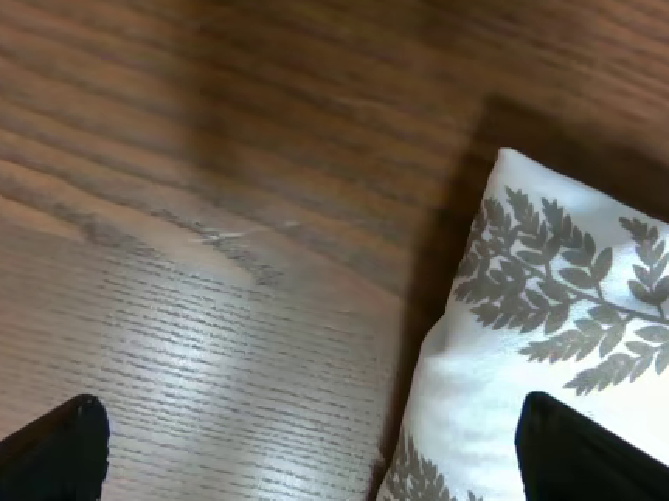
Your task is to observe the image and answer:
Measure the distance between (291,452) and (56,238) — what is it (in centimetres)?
11.8

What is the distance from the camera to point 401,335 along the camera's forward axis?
7.46 inches

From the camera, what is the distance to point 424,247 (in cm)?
18.2

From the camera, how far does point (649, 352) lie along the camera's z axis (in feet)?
0.458

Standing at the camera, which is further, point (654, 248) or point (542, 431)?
point (654, 248)

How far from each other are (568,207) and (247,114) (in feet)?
0.337

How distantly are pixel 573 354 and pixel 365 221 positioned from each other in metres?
0.076

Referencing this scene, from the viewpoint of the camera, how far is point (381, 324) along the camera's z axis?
0.188 meters

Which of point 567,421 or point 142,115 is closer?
point 567,421

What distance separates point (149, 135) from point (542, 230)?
0.125 metres

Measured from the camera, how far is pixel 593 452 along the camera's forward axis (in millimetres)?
74

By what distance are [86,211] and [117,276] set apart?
2.5 cm

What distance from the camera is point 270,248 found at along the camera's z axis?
0.578 ft

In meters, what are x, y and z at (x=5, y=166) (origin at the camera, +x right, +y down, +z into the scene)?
(-0.110, -0.028, 0.159)

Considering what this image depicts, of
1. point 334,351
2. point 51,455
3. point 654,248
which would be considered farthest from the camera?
point 334,351

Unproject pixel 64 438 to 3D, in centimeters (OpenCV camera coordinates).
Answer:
(-4.3, 3.0, 7.7)

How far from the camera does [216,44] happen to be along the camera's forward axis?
0.158 meters

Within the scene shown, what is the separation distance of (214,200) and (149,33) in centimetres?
5.7

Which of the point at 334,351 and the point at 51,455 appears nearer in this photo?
the point at 51,455

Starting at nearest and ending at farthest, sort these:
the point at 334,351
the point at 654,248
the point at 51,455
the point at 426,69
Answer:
the point at 51,455, the point at 654,248, the point at 426,69, the point at 334,351

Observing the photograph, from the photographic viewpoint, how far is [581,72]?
17.3 cm

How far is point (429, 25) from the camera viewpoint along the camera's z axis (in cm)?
16.4

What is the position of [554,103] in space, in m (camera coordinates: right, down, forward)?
(0.075, -0.050, 0.175)
